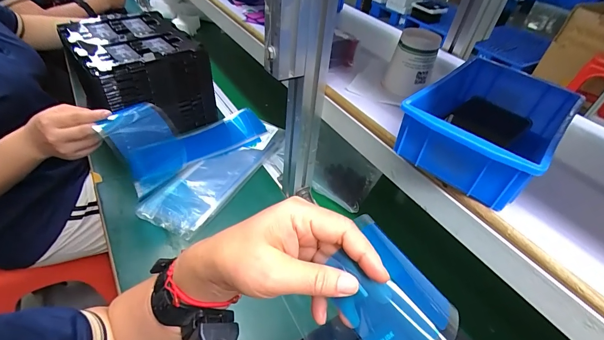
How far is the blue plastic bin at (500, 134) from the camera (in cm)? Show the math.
Opposite edges: (407, 97), (545, 172)
Actual size ≈ 17.5 cm
Apparent size = √((545 - 407)² + (172 - 97)²) = 157 px
Focal length ≈ 310 px
Depth = focal length · actual size / apparent size = 310 · 17.5 / 157 = 34.6 cm
